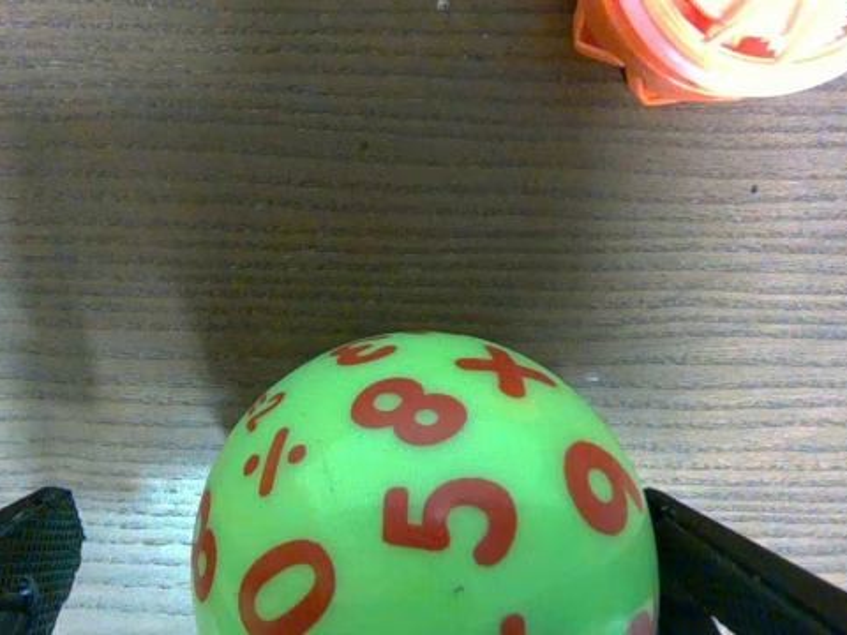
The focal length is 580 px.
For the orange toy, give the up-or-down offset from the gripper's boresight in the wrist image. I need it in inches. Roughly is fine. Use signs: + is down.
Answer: -3
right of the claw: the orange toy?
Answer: yes
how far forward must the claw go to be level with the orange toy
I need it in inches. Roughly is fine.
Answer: 1
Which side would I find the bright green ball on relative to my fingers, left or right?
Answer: right
